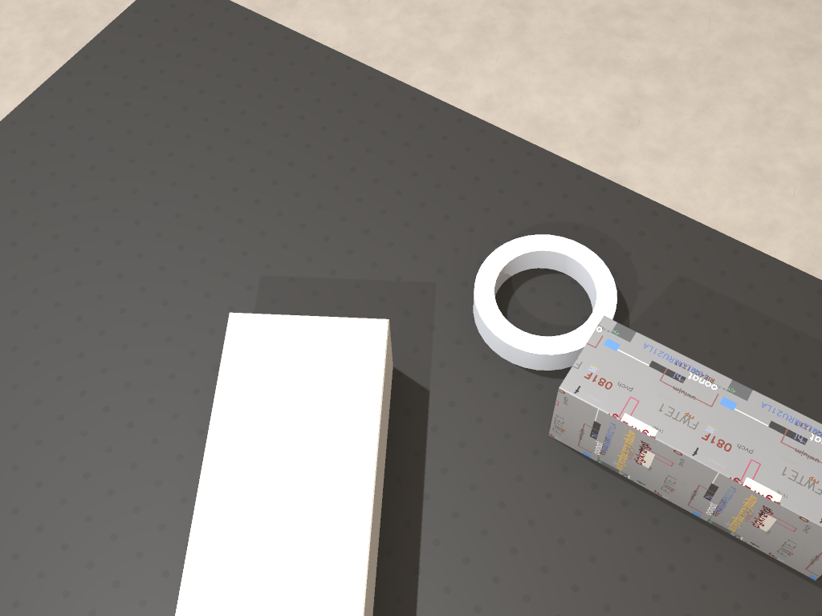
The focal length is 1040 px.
Input: depth from camera for the surface at (x=406, y=6)
Output: 213 centimeters
Input: Depth-wise, which is further back, the surface at (x=100, y=444) or the surface at (x=741, y=168)?
Output: The surface at (x=741, y=168)
Input: Depth to the surface at (x=496, y=257), please.
Output: 80 centimeters
Input: What's the camera depth reading for the surface at (x=295, y=447)?
Output: 67 centimeters
Input: What depth would a depth sensor at the camera report for the surface at (x=121, y=594)?
Output: 69 centimeters
Input: I'd like the distance from the camera to the surface at (x=281, y=370).
Output: 70 centimeters
Input: I'd like to know the distance between the surface at (x=741, y=168) and the surface at (x=496, y=257).
Output: 124 centimeters
Input: The surface at (x=121, y=594) from the surface at (x=100, y=444), distance?
Output: 11 centimeters
